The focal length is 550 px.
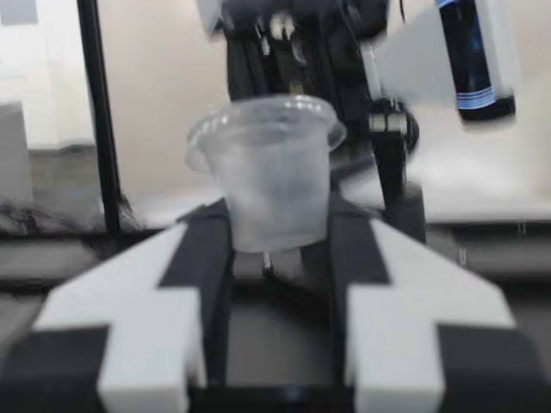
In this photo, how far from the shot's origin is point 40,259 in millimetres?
687

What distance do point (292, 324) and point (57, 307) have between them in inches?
16.48

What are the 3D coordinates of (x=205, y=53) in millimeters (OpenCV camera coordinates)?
(-88, -210, 714)

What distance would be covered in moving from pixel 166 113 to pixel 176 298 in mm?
690

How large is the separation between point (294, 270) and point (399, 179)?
0.476ft

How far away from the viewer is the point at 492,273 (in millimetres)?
555

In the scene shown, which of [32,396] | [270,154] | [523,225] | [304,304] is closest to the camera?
[32,396]

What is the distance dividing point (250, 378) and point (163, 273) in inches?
13.28

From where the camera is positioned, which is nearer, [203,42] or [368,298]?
[368,298]

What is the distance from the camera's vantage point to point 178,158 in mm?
759

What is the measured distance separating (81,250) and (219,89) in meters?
0.280

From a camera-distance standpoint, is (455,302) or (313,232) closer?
(455,302)

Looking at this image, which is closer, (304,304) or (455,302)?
(455,302)

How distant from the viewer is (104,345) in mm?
62

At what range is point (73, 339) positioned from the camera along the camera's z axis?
63 millimetres

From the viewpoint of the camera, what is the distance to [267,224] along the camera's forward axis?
0.370ft

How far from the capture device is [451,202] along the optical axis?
80.2cm

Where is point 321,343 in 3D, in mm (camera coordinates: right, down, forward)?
(39, 105, 443)

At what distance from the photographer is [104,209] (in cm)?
74.0

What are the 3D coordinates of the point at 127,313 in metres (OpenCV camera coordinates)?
(-0.018, 0.012, 0.068)

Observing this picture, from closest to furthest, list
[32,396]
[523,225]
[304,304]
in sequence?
1. [32,396]
2. [304,304]
3. [523,225]

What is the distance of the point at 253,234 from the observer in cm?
11.4
